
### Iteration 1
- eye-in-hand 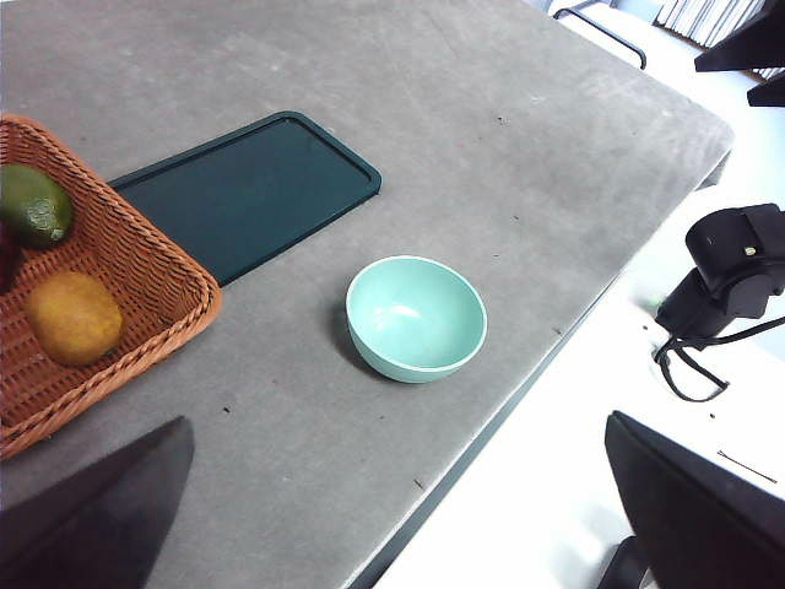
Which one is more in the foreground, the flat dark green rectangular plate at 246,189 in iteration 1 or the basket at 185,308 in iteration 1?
basket

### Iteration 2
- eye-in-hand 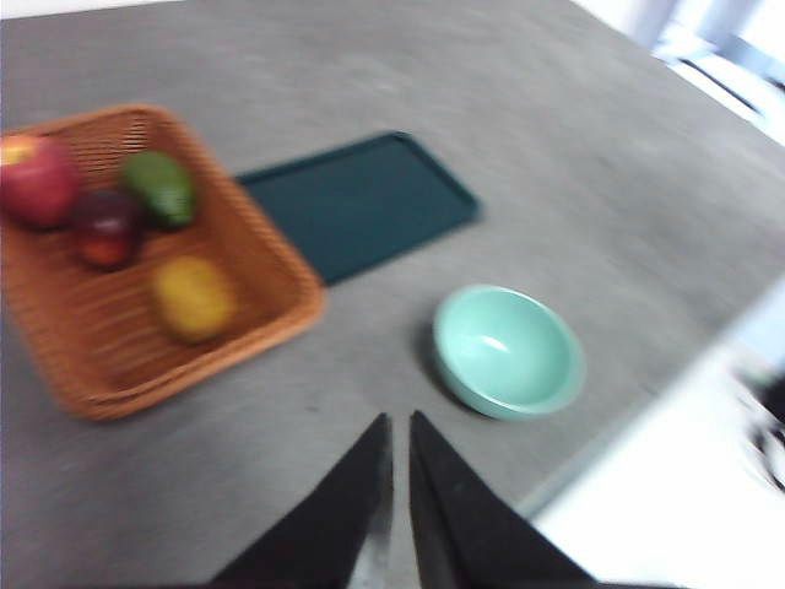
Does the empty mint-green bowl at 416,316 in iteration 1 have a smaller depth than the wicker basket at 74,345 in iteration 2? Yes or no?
No
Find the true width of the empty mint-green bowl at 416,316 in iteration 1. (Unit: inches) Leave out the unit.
4.7
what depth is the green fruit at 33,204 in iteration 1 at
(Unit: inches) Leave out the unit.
17.3
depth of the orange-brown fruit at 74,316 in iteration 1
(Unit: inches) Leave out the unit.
15.5
